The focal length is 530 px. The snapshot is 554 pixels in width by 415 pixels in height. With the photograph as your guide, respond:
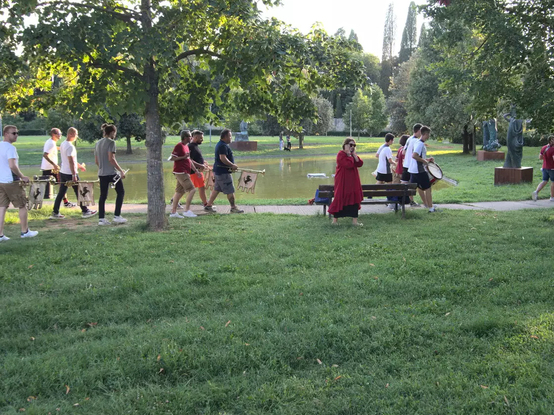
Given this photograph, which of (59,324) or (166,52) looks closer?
(59,324)

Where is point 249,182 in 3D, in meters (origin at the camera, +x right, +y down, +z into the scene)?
(-0.61, -0.56, 11.93)

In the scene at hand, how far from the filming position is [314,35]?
832 centimetres

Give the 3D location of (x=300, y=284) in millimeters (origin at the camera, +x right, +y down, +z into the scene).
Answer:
(252, 833, 5830)

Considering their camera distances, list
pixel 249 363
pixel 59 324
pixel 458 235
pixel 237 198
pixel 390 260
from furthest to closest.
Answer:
pixel 237 198
pixel 458 235
pixel 390 260
pixel 59 324
pixel 249 363

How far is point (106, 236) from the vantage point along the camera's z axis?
8549mm

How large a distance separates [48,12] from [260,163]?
25.8 meters

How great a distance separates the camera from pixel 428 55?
128 feet

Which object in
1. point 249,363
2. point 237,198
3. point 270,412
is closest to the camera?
point 270,412

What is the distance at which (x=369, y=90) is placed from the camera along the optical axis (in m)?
8.09

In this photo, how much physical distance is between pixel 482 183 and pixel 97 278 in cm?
1553

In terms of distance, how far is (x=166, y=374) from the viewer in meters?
3.95

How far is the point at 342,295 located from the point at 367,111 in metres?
58.9

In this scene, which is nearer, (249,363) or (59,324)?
(249,363)

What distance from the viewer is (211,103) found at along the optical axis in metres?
9.29

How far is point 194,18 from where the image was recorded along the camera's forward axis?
27.3 feet

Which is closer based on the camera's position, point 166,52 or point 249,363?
point 249,363

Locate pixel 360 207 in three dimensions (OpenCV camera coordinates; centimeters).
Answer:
(169, -1, 1069)

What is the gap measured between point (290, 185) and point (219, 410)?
16.8m

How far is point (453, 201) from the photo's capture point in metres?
13.0

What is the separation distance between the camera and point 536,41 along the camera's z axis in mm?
8162

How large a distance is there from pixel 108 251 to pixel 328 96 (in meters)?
67.5

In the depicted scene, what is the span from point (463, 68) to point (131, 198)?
10963 millimetres
